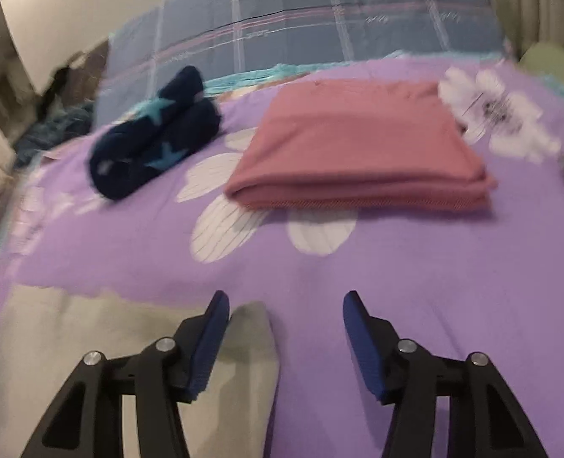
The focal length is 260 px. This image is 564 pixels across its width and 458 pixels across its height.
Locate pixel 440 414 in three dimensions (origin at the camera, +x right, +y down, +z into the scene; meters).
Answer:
(0.069, 0.082, 0.076)

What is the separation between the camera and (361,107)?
0.725 ft

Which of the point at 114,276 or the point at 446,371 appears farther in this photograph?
the point at 114,276

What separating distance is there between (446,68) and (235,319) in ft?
1.66

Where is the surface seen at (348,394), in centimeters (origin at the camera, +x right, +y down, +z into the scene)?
(3.0, 7.4, 9.6)

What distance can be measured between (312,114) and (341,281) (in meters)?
0.16

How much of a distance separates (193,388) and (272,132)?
194 millimetres

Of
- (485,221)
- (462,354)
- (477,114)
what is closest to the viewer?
(462,354)

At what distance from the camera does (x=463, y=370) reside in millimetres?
62

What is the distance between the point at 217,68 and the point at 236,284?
72.8cm

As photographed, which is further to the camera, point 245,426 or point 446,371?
point 245,426

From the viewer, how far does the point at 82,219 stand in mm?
268

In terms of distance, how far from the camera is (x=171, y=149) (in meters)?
0.30

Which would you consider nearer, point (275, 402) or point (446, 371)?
point (446, 371)

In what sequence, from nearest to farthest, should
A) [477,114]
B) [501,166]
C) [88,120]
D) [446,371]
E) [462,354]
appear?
[446,371], [462,354], [501,166], [477,114], [88,120]

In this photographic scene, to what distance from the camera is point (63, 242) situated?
253mm

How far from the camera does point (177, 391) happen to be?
0.06 m

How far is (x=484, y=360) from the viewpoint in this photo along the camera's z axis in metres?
0.06

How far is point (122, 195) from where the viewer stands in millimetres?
273

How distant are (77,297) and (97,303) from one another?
1.66 inches

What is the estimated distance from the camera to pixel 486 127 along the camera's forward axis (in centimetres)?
24.8

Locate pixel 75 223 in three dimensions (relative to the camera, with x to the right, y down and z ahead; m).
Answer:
(-0.282, -0.008, 0.272)

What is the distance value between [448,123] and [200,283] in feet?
0.76
